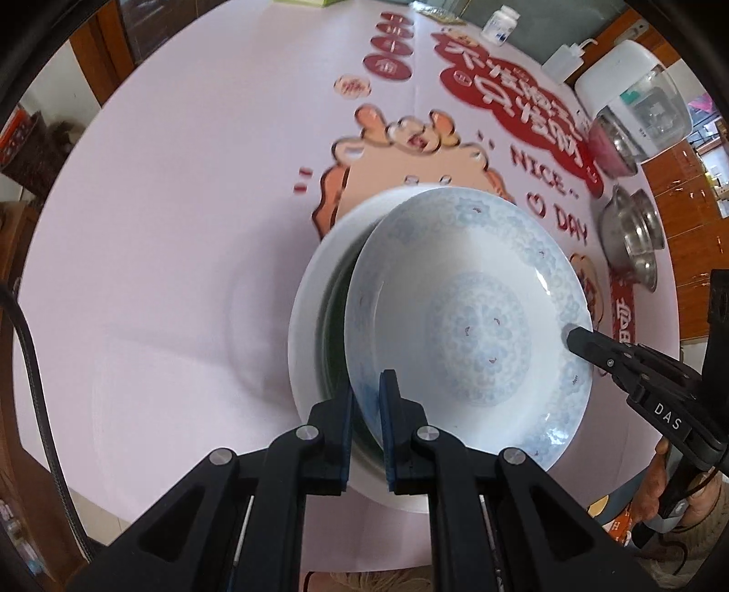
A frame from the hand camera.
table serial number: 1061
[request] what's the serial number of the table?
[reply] The table's serial number is 1061.
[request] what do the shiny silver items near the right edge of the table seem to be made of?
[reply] polished metal, likely steel
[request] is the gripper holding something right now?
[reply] Yes, it has hold of a white plate with a pale blue pattern.
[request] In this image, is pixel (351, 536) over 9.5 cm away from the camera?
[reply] Yes
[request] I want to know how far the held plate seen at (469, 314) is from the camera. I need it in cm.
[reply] 15.7
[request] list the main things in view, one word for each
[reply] plates, bowls, bottles, gripper, hand
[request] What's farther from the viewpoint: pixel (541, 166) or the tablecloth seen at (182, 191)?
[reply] pixel (541, 166)
